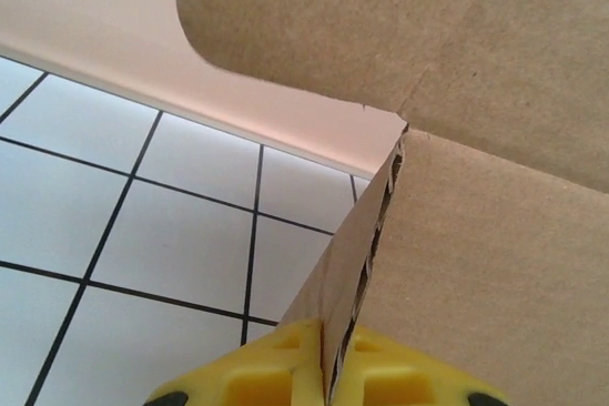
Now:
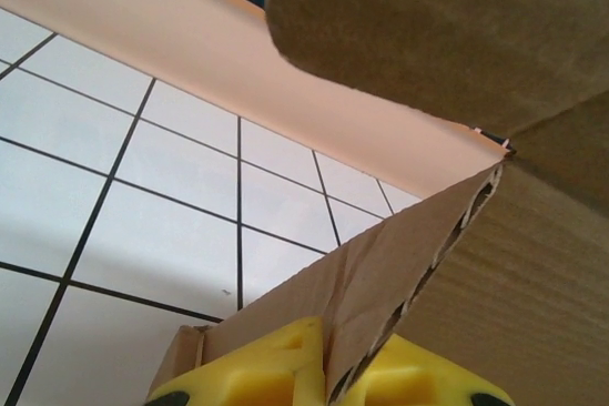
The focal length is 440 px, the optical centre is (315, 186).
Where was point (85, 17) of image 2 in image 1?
[83, 45]
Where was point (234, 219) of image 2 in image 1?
[241, 310]
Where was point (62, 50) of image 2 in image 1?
[52, 96]
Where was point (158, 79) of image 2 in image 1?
[164, 111]
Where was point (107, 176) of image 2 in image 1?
[81, 280]
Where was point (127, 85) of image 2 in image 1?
[126, 130]
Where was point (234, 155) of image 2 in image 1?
[251, 207]
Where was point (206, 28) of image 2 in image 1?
hidden
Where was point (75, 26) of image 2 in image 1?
[74, 56]
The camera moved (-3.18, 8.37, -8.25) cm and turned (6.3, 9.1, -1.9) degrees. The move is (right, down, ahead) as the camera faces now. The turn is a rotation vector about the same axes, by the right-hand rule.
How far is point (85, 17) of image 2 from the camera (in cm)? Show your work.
In image 1: (83, 45)
Lens distortion: small
Without the rotation = (83, 45) rotated by (-6.3, -9.1, 1.9) degrees = (-1, 76)
Shift in x = -1 - 85 = -86 px
Pixels from centre = -1 - 315 = -316 px
Depth = (focal length * move right - pixels from centre * move ahead) / shift = (440 * (-3.18) - (-316) * (-8.25)) / (-86) = (-1399.2 - 2607) / (-86) = -4006.2 / (-86) = 46.6 cm
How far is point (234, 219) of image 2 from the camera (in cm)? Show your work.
In image 1: (241, 310)
Lens distortion: small
Without the rotation = (241, 310) rotated by (-6.3, -9.1, 1.9) degrees = (157, 367)
Shift in y = 367 - 219 = 148 px
Pixels from centre = 367 - 186 = 181 px
Depth = (focal length * move down - pixels from centre * move ahead) / shift = (440 * 8.37 - 181 * (-8.25)) / 148 = (3682.8 - (-1493.25)) / 148 = 5176.05 / 148 = 35.0 cm
